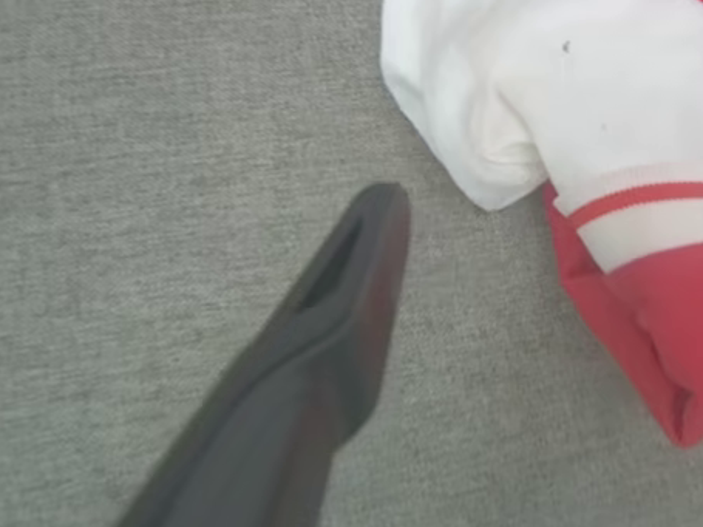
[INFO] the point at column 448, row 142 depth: 0.173 m
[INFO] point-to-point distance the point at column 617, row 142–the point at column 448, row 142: 0.039 m
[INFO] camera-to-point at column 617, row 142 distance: 0.152 m
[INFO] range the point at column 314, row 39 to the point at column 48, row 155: 0.065 m
